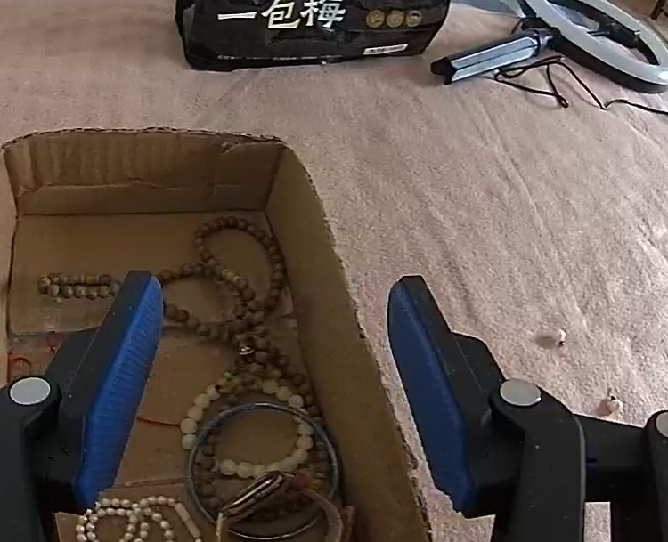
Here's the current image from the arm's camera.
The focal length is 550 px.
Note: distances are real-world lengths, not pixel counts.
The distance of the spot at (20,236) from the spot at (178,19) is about 249 millimeters.
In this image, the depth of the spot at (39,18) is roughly 389 millimeters.
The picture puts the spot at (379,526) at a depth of 228 millimeters.
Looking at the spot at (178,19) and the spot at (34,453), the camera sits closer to the spot at (34,453).
